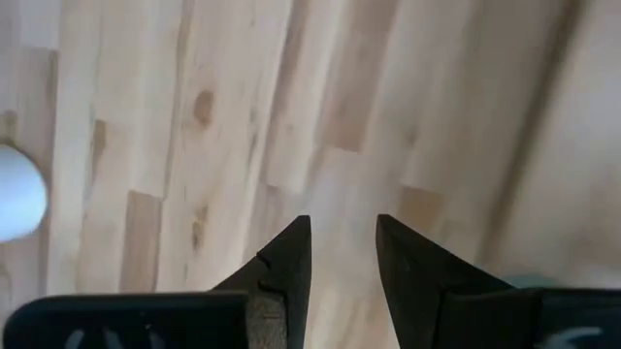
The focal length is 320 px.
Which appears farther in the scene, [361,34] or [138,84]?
[138,84]

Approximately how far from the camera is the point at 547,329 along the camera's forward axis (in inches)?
1.48

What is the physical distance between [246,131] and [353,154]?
0.333ft

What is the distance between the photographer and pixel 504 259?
238 mm

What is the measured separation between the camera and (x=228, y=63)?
28.6 cm

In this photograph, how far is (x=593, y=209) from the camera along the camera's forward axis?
0.22 metres

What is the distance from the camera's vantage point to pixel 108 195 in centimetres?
32.6

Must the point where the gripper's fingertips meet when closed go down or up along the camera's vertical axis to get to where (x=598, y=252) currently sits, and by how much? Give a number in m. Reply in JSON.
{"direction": "down", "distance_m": 0.038}

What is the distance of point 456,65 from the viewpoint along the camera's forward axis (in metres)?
0.26

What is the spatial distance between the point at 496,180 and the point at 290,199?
18.3 cm

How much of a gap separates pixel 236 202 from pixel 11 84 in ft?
0.86

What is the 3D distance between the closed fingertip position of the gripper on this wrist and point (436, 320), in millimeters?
48

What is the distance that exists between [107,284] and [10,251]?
0.12 m

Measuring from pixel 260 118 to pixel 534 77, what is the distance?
0.23m

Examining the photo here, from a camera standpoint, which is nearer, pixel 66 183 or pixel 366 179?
pixel 366 179

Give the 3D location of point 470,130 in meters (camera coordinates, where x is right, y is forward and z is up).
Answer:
(0.131, 0.267, 0.039)

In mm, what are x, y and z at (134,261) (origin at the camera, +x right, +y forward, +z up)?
(-196, 336, -92)

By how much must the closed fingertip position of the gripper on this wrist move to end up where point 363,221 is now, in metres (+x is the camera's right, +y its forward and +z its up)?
(0.033, 0.185, -0.024)

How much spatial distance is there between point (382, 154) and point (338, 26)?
11.7cm

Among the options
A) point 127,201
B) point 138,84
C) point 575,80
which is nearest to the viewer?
point 575,80

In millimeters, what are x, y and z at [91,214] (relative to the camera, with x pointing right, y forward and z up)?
(-240, 333, -42)

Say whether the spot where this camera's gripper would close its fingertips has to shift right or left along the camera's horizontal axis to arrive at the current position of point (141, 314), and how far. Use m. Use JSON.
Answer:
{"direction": "left", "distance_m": 0.030}

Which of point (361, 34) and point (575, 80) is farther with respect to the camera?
point (361, 34)

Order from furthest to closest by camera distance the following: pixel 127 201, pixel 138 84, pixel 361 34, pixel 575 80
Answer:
pixel 127 201 → pixel 138 84 → pixel 361 34 → pixel 575 80

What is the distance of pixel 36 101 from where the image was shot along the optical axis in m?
0.32

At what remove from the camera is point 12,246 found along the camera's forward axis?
0.35m

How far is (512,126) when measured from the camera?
262 mm
